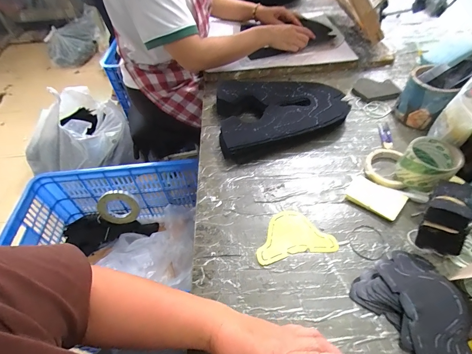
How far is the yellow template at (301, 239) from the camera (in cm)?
49.4
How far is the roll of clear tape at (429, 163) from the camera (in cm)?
51.8
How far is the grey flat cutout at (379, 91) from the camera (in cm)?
72.6
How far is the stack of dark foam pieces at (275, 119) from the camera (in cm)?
67.7
